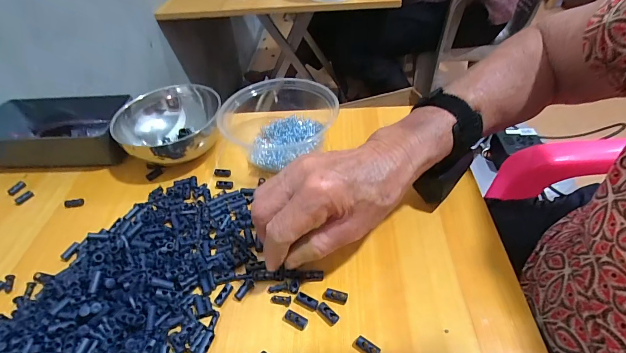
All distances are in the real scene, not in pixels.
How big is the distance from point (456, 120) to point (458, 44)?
764 mm

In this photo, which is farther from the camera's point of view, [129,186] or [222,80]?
[222,80]

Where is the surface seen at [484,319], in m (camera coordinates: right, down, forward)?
(0.133, 0.111, 0.256)

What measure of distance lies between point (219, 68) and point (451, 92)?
1443 mm

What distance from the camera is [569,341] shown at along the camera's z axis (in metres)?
0.26

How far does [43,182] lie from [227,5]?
1.959 ft

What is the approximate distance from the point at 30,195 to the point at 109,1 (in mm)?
469

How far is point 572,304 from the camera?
0.871ft

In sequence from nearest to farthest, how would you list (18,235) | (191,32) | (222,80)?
(18,235) < (191,32) < (222,80)

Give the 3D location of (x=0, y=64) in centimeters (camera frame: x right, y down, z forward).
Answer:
(-45.0, -16.1, 47.3)

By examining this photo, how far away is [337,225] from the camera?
0.24 m

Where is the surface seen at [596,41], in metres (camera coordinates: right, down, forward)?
(0.216, -0.103, 0.251)

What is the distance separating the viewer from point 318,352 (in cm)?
24.9

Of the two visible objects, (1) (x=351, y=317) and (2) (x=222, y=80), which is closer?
(1) (x=351, y=317)

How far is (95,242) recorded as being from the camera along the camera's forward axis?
0.32 meters

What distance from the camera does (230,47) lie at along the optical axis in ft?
5.05

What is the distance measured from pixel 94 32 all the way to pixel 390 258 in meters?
0.67

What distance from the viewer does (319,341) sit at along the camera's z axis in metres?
0.26

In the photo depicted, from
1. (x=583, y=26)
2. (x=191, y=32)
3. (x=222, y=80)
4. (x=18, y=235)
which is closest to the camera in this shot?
(x=583, y=26)

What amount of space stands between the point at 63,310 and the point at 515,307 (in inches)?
13.99

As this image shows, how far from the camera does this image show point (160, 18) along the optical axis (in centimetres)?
79.3

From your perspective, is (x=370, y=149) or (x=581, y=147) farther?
(x=581, y=147)

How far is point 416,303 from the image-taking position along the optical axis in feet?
0.89
